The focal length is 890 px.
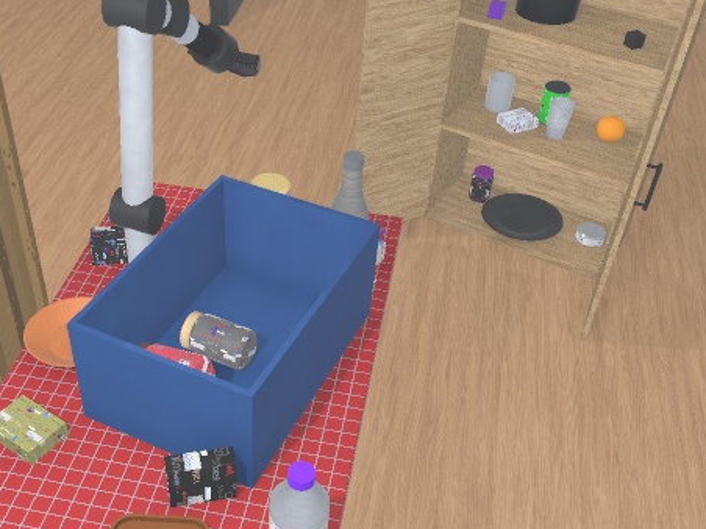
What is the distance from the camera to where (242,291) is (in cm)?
140.2

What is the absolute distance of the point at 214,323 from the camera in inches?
49.19

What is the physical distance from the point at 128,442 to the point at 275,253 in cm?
38.7

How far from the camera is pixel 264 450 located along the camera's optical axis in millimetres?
1106

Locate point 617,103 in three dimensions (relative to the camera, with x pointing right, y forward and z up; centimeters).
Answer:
(75.0, 266.6, 45.4)

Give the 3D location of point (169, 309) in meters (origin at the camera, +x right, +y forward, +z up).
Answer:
(-0.272, 1.304, -0.067)

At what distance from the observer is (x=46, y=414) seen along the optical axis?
3.746 feet

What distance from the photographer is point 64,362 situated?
4.065 ft

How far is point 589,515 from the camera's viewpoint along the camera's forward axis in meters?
2.006

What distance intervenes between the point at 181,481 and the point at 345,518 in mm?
965

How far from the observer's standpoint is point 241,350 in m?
1.230

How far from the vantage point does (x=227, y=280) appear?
1.420 meters

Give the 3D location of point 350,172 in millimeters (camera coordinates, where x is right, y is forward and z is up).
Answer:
(-5, 1303, 131)

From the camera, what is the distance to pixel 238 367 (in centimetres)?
124.4
